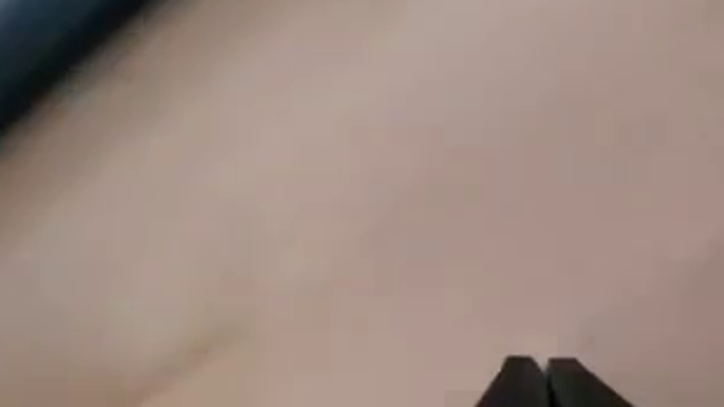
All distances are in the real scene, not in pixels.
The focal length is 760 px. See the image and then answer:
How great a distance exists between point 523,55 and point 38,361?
0.165 metres

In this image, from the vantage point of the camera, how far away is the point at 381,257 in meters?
0.186

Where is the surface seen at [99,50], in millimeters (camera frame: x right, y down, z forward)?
(-79, -47, 254)

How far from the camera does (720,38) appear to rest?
0.515ft

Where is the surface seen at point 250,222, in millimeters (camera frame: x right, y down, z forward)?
(-29, 5, 209)

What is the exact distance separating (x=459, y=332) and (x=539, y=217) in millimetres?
32

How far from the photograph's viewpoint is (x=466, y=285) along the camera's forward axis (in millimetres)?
172

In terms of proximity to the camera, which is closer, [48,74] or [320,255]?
[320,255]

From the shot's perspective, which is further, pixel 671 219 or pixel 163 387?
pixel 163 387

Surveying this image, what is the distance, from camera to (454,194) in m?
0.180

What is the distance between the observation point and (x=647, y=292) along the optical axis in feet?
0.495

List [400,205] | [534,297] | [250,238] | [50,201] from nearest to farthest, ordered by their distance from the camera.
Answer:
[534,297] < [400,205] < [250,238] < [50,201]

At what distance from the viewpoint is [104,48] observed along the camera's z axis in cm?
25.5

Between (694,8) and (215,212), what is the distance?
0.133m

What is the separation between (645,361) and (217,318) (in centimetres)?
11.2

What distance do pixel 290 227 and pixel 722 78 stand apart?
111 mm

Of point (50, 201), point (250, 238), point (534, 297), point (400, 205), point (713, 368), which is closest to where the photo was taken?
point (713, 368)

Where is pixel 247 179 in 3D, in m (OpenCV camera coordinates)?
(-0.030, -0.006, 0.213)

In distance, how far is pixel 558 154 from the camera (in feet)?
0.555

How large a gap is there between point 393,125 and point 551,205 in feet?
0.156

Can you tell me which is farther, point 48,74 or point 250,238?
point 48,74

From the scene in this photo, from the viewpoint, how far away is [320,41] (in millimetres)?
213

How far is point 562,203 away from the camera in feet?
0.543
